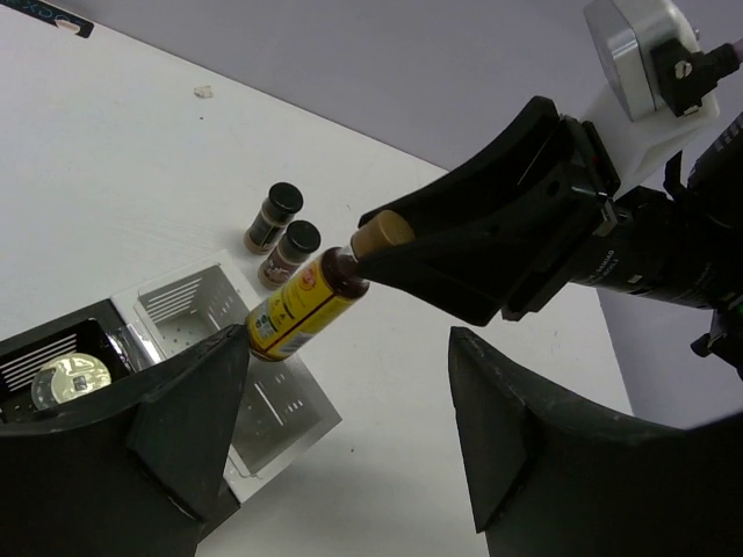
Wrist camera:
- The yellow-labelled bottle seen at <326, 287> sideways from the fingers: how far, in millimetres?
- Left by 17 millimetres.
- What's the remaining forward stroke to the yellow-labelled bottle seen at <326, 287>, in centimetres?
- Approx. 9 centimetres.
